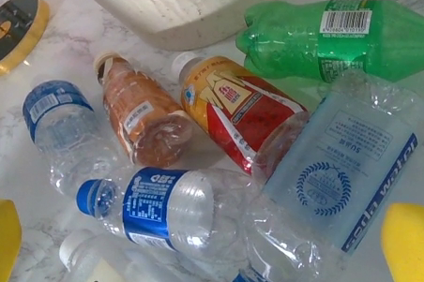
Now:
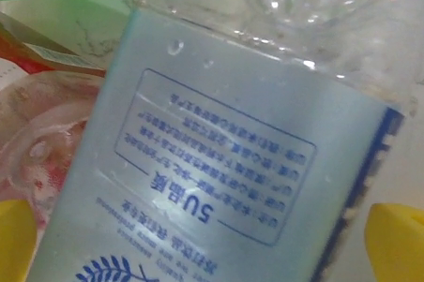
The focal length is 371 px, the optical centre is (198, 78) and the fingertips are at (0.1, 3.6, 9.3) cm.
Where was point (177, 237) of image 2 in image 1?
[347, 156]
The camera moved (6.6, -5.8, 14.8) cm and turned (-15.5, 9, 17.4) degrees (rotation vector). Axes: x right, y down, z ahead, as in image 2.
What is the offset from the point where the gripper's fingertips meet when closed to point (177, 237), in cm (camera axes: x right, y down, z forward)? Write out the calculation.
Same point in image 1: (347, 156)
Lens distortion: small
Corrected for the turn = (347, 156) rotated by (15.5, -9, -17.4) degrees = (283, 18)
Parallax in y = 18 - 237 = -219 px
Pixels from centre = 18 - 78 = -60 px
Depth = (focal length * move down - pixels from centre * move ahead) / parallax = (371 * (-5.8) - (-60) * 14.8) / (-219) = (-2151.8 - (-888)) / (-219) = -1263.8 / (-219) = 5.8 cm
Right of the camera = (x - centre x) * depth / focal length = (177 - 198) * 5.8 / 371 = -0.3 cm
Down from the camera = (y - centre y) * depth / focal length = (237 - 78) * 5.8 / 371 = 2.5 cm
From the fingertips = (right, down, depth) - fingertips = (-0.3, 2.5, 5.8) - (0.1, 3.6, 9.3) = (-0.4, -1.1, -3.5) cm
Between the fingers? no
